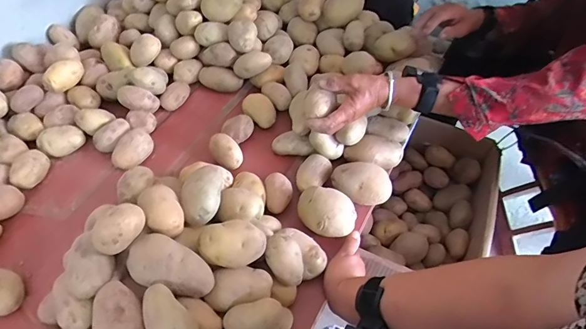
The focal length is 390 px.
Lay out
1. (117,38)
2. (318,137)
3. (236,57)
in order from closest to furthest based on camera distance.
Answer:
(318,137)
(236,57)
(117,38)

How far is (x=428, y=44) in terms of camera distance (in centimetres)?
73.9

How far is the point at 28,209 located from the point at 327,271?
502 mm

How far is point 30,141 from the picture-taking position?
0.71 m

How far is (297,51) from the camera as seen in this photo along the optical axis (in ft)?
2.62

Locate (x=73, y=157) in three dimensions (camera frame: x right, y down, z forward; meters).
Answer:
(-0.396, -0.012, 0.704)

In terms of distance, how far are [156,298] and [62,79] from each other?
50.2cm

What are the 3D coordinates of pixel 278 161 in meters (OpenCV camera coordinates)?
(-0.026, -0.006, 0.709)

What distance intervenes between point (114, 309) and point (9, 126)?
1.562 ft

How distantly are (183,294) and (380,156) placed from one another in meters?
0.37

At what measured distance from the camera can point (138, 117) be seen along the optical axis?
71.9 cm

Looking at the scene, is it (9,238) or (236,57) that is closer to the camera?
(9,238)

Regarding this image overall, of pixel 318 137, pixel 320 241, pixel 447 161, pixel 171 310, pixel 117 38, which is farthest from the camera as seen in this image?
pixel 447 161

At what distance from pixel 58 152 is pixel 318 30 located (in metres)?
0.58

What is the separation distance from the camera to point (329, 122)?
589 mm

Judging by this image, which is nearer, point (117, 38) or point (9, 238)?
point (9, 238)

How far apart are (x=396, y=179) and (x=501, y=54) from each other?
367mm

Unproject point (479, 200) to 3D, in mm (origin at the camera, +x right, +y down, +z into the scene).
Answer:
(425, 82, 891)

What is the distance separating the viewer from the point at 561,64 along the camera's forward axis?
52.4 cm

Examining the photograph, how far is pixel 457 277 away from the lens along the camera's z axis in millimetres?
421

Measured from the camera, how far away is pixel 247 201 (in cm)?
55.8

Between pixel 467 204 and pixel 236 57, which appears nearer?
pixel 236 57

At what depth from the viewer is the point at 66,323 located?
0.47 m
